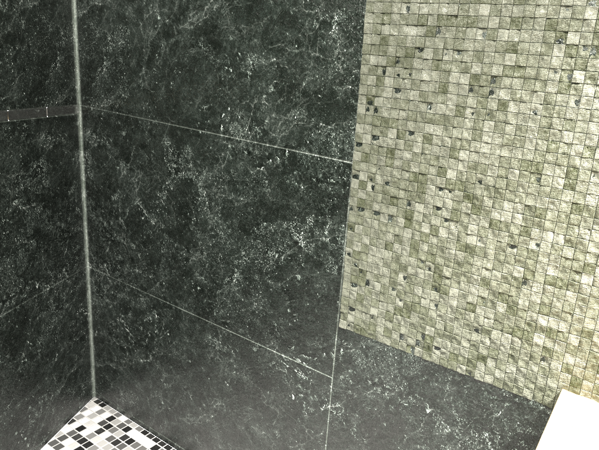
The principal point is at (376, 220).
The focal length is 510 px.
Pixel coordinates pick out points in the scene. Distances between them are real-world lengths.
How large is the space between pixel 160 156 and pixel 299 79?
0.55 meters

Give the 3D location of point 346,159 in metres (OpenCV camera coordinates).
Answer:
(-0.07, -0.14, 1.15)

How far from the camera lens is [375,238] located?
3.76ft

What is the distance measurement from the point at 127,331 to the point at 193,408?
1.18 feet

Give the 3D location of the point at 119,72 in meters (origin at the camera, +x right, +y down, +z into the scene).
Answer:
(-0.75, -0.43, 1.50)

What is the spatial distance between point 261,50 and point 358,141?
0.34 meters

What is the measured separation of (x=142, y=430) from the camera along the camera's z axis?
5.83ft

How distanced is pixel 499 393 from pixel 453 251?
0.31 meters

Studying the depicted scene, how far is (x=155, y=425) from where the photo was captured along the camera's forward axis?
1744 millimetres

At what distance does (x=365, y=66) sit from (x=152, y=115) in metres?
0.72

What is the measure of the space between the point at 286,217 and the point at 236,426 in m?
0.70

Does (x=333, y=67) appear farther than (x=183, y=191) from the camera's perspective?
No

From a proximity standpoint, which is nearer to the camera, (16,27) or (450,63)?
(450,63)

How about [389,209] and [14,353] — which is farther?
[14,353]

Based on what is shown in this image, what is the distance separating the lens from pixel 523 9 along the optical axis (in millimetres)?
894

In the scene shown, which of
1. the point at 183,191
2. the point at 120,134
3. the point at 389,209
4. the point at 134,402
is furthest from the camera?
the point at 134,402

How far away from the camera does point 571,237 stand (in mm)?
927

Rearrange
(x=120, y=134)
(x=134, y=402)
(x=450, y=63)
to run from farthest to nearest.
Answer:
(x=134, y=402), (x=120, y=134), (x=450, y=63)

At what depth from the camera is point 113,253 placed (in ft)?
5.52

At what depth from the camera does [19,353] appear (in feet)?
4.89

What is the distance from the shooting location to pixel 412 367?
1.16 m

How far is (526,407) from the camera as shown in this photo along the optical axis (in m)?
1.04

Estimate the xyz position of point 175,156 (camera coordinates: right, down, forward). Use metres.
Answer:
(-0.56, -0.18, 1.44)
